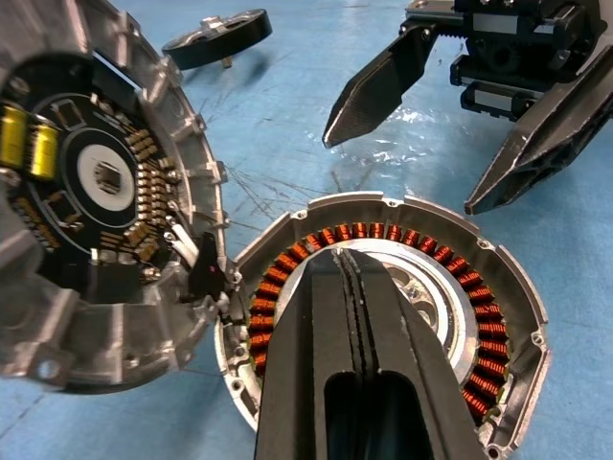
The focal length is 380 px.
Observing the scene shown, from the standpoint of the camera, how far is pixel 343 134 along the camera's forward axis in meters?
0.171

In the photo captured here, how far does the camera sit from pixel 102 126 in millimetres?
90

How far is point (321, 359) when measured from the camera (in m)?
0.061

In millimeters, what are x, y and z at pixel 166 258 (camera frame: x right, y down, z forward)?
(-36, 7, 98)

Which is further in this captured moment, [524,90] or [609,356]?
[524,90]

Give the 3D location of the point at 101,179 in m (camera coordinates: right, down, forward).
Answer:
(-0.047, -0.012, 0.086)

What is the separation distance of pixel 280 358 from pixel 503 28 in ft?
0.507

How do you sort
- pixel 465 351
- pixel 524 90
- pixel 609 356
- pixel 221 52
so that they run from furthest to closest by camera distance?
1. pixel 221 52
2. pixel 524 90
3. pixel 609 356
4. pixel 465 351

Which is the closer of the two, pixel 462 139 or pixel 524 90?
pixel 524 90

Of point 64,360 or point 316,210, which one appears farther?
point 316,210

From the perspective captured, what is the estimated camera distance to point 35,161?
6.9 cm

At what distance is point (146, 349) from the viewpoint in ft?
0.255

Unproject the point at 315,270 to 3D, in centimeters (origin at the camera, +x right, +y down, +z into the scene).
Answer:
(0.2, 0.9, 8.4)

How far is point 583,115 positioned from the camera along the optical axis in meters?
0.117

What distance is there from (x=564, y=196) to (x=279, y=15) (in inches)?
12.07

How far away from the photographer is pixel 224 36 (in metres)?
0.250

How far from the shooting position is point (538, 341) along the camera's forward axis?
4.05 inches

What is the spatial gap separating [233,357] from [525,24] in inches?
6.14

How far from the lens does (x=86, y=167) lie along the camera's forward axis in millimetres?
83

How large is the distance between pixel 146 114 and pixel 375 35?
28.4 cm

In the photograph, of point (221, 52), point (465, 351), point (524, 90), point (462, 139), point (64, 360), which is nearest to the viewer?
point (64, 360)

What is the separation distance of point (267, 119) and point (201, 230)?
0.477 ft

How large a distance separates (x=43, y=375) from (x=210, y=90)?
0.246 meters
